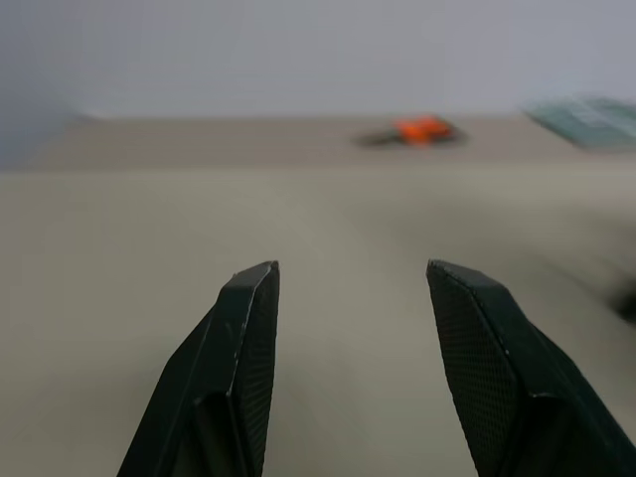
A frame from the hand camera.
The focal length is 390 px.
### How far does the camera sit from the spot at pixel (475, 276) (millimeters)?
84 millimeters

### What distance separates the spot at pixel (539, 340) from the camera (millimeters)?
65 millimeters

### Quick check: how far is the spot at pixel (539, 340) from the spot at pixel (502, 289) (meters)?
0.013 meters

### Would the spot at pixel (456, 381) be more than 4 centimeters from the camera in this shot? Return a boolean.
True

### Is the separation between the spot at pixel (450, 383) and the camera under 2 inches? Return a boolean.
False

